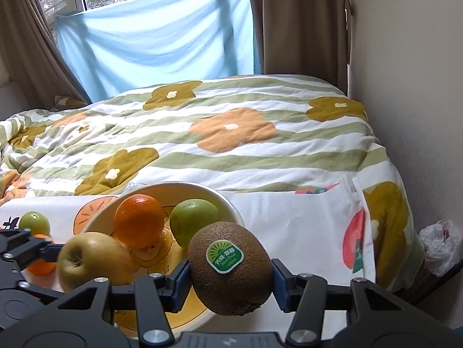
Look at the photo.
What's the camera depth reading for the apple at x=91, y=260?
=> It's roughly 0.174 m from the lens.
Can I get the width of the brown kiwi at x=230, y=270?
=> Around 0.041 m, I'd say.
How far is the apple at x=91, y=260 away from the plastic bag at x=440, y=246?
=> That's roughly 0.748 m.
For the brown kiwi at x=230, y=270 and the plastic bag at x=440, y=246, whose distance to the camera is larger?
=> Probably the plastic bag.
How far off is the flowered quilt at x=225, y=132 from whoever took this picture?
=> The camera is 0.791 m from the flowered quilt at x=225, y=132.
